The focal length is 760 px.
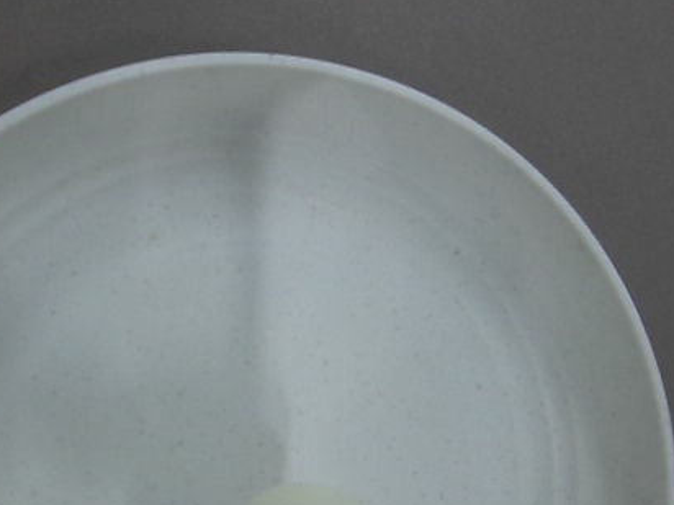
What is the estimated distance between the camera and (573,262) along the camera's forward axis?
0.188 meters

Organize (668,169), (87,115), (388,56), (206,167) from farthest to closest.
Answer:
1. (668,169)
2. (388,56)
3. (206,167)
4. (87,115)

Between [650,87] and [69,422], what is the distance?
179mm

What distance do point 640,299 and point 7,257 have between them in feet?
0.545

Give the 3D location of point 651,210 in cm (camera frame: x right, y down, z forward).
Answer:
(8.7, -1.2, 22.0)

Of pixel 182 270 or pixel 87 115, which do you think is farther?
pixel 182 270

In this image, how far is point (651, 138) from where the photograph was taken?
220mm

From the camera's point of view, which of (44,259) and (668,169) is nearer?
(44,259)

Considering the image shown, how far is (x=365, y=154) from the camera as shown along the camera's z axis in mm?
181

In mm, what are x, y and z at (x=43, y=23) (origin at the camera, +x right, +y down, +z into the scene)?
(-69, -54, 173)

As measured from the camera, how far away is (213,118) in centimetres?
16.7

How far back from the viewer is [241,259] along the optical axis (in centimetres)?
18.4

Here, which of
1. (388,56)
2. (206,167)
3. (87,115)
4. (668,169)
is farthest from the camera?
(668,169)

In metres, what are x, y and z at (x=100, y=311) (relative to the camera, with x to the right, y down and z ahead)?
(-0.055, 0.014, 0.173)

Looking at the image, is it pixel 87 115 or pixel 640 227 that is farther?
pixel 640 227

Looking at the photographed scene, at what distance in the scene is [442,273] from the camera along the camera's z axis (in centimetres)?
19.7

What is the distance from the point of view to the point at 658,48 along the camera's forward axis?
0.729 feet

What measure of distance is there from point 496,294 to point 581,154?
4.9 cm

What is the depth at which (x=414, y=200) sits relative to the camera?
0.189 m

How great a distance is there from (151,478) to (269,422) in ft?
0.101

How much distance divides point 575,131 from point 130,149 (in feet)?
0.397

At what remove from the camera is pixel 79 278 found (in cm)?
17.1

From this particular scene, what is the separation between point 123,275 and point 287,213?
0.042 metres
